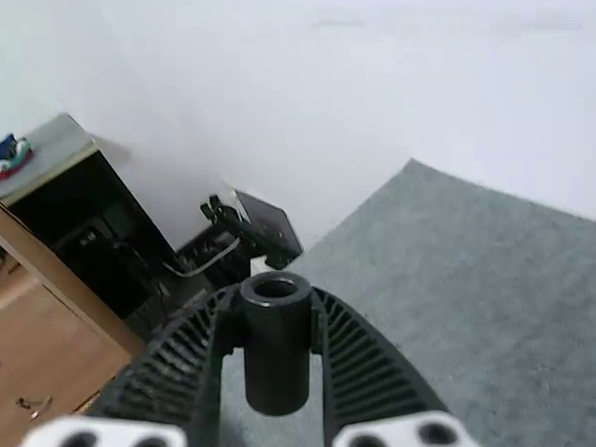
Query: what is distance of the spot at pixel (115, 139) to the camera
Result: About 139.6 centimetres.
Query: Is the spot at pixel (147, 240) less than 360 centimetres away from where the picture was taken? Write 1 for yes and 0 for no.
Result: 1
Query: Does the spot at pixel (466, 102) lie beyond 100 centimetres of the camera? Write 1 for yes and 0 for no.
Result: 0
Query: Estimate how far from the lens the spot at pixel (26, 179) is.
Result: It's about 120.9 centimetres away.
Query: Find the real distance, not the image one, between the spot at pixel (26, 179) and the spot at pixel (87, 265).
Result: Around 35.2 centimetres.
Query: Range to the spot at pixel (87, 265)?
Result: About 144.1 centimetres from the camera.
